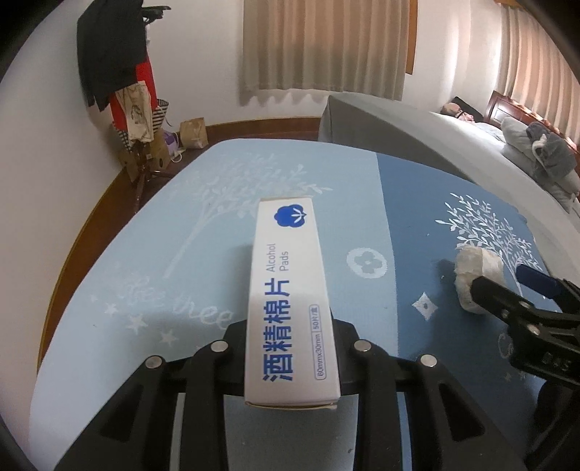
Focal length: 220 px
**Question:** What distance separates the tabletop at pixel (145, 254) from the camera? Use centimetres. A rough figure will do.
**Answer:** roughly 17 centimetres

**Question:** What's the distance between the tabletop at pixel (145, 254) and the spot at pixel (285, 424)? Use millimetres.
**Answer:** roughly 172 millimetres

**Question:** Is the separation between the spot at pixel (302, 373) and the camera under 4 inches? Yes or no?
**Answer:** yes

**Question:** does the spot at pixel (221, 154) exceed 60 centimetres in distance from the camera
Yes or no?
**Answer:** no

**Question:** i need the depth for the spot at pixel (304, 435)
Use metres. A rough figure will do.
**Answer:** roughly 0.09 metres

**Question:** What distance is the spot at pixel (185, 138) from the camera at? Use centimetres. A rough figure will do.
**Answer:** roughly 153 centimetres

